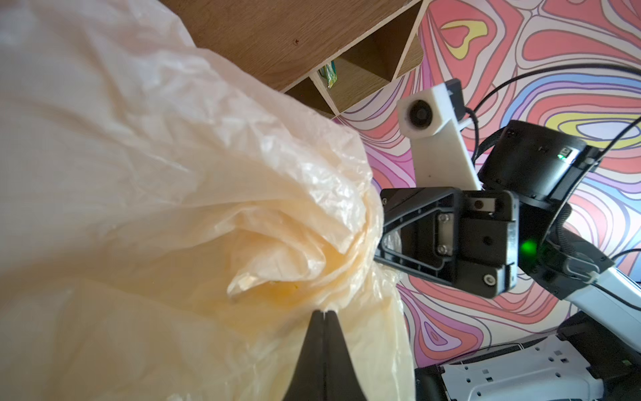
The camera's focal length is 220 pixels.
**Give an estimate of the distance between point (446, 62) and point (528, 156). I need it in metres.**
0.509

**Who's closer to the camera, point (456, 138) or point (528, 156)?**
point (456, 138)

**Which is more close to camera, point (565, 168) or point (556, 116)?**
point (565, 168)

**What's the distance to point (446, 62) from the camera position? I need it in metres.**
0.581

